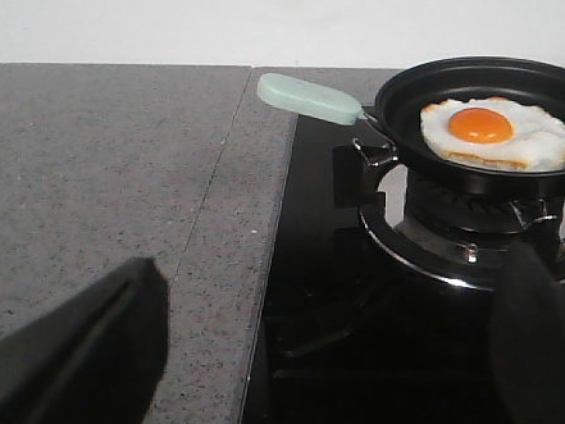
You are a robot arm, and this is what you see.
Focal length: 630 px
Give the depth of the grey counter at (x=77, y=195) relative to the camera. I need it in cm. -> Estimated at 49 centimeters.
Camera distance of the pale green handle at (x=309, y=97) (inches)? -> That's 15 inches.
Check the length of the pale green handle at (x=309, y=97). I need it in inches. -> 3 inches end to end.
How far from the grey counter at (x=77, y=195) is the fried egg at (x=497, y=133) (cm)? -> Roughly 32 centimeters.
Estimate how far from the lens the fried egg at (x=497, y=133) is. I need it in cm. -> Its depth is about 41 centimeters.
